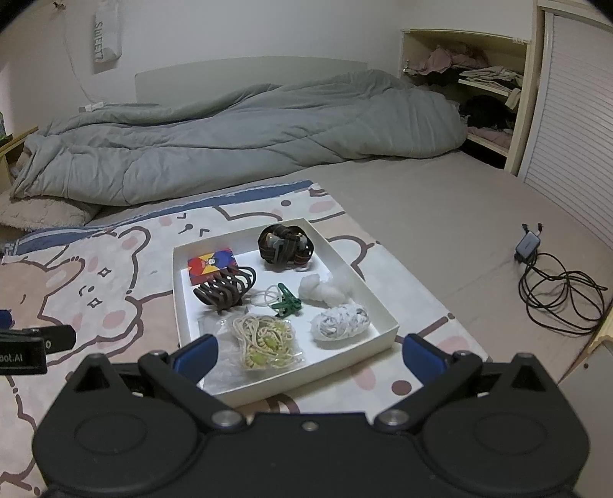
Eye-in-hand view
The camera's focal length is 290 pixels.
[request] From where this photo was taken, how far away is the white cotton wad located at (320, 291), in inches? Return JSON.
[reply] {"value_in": 17.1}
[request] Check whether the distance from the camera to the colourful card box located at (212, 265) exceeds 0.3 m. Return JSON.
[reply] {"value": true}
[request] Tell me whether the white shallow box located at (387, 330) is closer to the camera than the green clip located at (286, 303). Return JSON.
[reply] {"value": true}
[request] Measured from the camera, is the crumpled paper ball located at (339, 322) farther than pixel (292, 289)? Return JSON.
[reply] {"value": false}
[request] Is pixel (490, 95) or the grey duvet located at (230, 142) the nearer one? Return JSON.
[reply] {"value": "grey duvet located at (230, 142)"}
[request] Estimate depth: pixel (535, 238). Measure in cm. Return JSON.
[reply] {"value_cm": 54.1}
